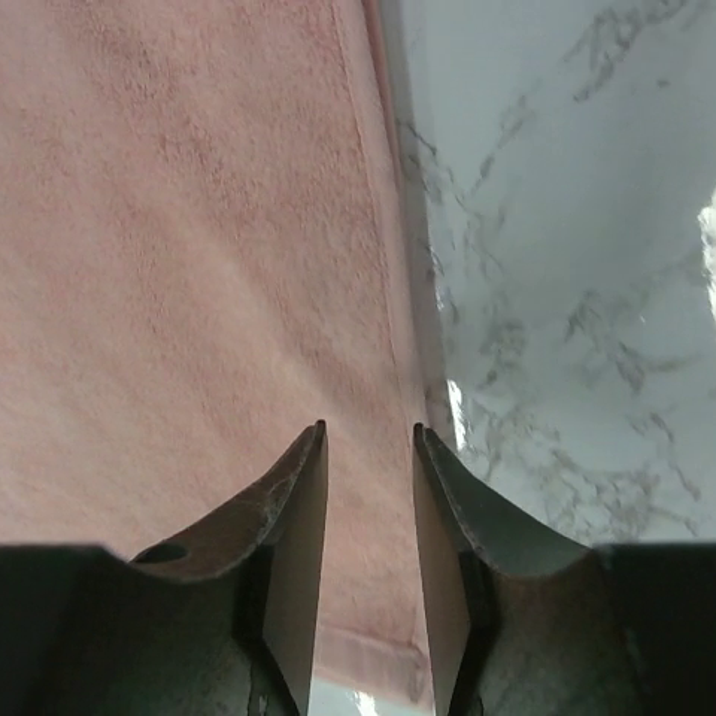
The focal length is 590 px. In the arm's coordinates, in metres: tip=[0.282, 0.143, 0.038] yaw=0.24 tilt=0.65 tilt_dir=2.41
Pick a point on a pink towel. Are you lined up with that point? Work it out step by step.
Pink towel: pixel (155, 276)
Where the gripper would land if lowered vertically: (410, 396)
Gap right in the picture: about -0.091 m
Gap up in the picture: about 0.031 m
Picture right, in the arm's axes = (cos(yaw), sin(yaw)) = (cos(0.24), sin(0.24)) = (0.971, 0.238)
Picture up, in the arm's axes = (-sin(yaw), cos(yaw)) = (-0.238, 0.971)
Move = gap right * picture right + gap up * picture up = -0.091 * (0.971, 0.238) + 0.031 * (-0.238, 0.971) = (-0.096, 0.008) m
New position = tip + move = (0.282, 0.143) + (-0.096, 0.008) = (0.186, 0.151) m
Distance to move = sqrt((-0.096)^2 + 0.008^2) = 0.096 m
Lined up (within 0.02 m)? 0.096 >= 0.02, so no
